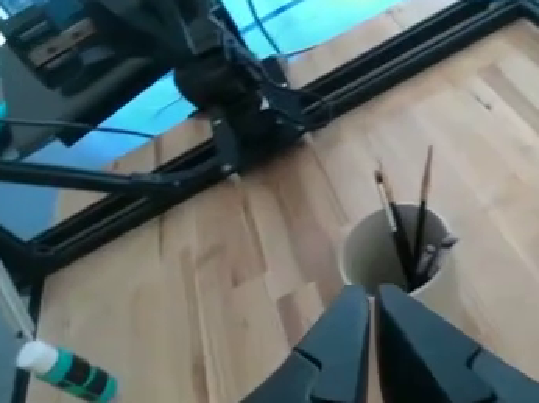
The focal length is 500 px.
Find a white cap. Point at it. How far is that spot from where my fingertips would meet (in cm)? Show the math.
Where the fingertips would meet: at (377, 301), depth ≈ 10.9 cm
White cap: at (36, 355), depth ≈ 45.6 cm
Forward = object depth − fingertip depth = 45.6 − 10.9 = 34.7 cm
Right of the fingertips ≈ -27.8 cm
Down from the fingertips ≈ 10.9 cm
Distance = √(forward² + right² + down²) = √(34.7² + (-27.8)² + 10.9²) = 45.8 cm
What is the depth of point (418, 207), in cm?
36.5
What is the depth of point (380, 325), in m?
0.09
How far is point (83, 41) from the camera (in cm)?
36.0
